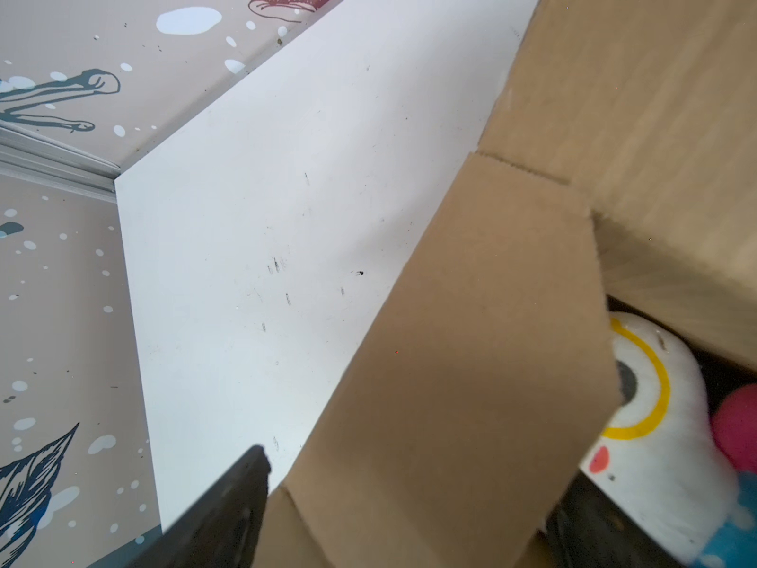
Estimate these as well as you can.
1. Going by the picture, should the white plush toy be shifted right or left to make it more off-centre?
Right.
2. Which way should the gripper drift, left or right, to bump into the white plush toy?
Right.
